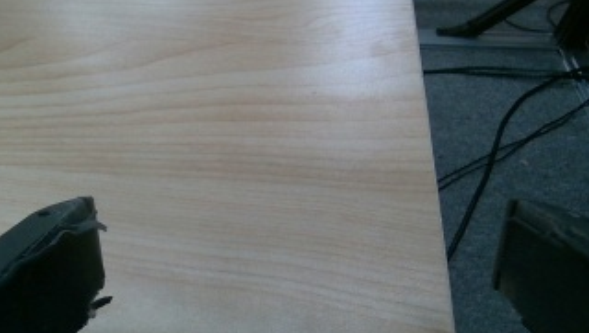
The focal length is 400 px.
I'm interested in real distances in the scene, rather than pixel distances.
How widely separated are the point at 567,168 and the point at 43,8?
1.073 metres

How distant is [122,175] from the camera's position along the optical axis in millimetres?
144

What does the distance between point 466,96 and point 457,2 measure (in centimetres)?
47.3

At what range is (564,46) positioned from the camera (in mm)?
1231

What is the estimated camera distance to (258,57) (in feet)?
0.620

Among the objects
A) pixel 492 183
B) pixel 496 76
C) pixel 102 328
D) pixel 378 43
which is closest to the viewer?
pixel 102 328

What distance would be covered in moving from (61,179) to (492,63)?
50.44 inches

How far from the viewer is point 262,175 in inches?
5.66

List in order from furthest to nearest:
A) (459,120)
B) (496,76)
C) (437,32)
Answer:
1. (437,32)
2. (496,76)
3. (459,120)

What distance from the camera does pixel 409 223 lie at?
131mm

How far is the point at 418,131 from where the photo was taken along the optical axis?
0.157 meters

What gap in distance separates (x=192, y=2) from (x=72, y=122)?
0.101 metres

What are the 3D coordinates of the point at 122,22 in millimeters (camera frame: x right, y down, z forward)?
(-92, -77, 211)

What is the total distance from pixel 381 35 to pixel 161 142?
0.382 ft

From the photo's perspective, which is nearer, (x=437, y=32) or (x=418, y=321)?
(x=418, y=321)

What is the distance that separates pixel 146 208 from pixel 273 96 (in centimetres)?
7.1

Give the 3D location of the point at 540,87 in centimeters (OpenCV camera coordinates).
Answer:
(65.6, -21.0, 113.2)

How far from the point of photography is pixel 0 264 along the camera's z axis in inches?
2.25

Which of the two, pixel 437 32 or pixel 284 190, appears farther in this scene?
pixel 437 32

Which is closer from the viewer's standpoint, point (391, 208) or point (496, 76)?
point (391, 208)

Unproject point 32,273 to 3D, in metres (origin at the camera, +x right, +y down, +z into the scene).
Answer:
(-0.043, 0.017, 0.061)

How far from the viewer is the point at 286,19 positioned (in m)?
0.210

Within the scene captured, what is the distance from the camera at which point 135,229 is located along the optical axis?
12.9 cm
